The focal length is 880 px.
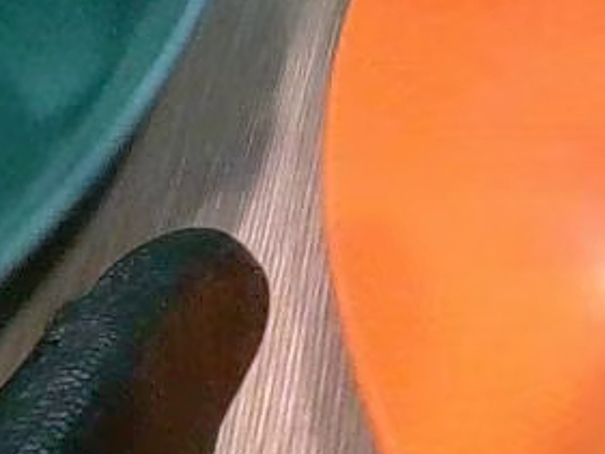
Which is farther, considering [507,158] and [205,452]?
[507,158]

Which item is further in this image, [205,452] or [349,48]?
[349,48]

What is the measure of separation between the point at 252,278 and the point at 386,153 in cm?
5.6

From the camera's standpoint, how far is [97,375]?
0.071 meters

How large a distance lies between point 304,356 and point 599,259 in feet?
0.166

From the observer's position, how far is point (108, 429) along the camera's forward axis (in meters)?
0.069

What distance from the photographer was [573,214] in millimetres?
137

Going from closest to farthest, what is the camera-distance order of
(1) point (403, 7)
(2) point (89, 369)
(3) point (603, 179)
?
(2) point (89, 369) < (3) point (603, 179) < (1) point (403, 7)

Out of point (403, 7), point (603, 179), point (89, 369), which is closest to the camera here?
point (89, 369)

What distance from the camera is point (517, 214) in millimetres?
139

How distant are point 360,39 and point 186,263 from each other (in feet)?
0.289

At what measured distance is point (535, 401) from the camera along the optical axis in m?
0.119

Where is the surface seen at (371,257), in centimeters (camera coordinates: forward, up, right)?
(13.6, -0.5, 1.1)

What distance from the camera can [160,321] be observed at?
78 mm

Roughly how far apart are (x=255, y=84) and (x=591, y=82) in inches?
2.91

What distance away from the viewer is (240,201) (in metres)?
0.174

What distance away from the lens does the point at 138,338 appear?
0.076m

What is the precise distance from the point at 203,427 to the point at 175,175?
4.14 inches

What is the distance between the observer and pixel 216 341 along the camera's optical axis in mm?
89

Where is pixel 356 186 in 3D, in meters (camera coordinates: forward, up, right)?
(0.144, 0.007, 0.009)

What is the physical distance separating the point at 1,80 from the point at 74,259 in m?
0.055

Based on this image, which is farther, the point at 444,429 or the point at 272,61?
the point at 272,61

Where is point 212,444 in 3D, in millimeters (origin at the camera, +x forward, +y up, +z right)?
(90, -22, -9)
